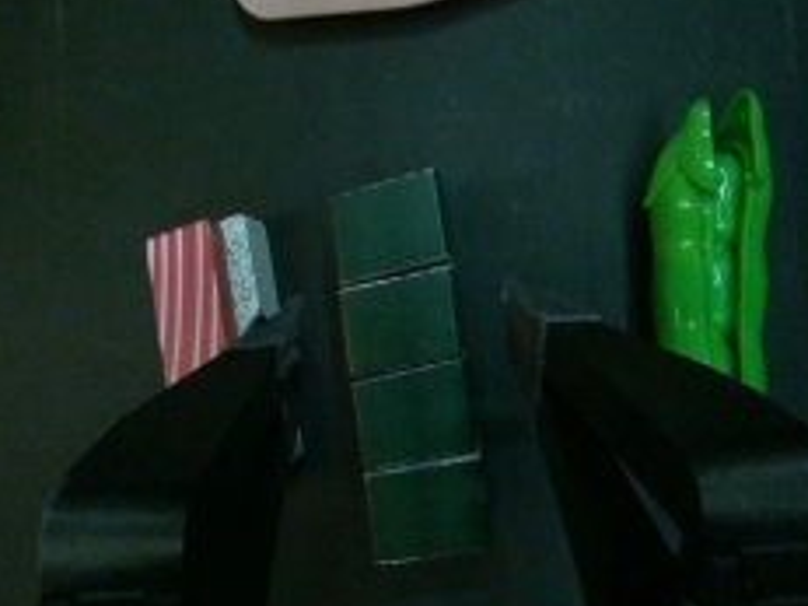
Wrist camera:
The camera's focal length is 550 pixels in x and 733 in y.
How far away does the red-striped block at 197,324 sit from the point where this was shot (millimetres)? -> 197 millimetres from the camera.
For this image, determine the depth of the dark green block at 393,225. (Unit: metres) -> Somewhere near 0.185 metres.
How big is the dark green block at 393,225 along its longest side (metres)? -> It measures roughly 0.035 metres.
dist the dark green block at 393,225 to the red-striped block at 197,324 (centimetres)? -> roughly 7.5 centimetres
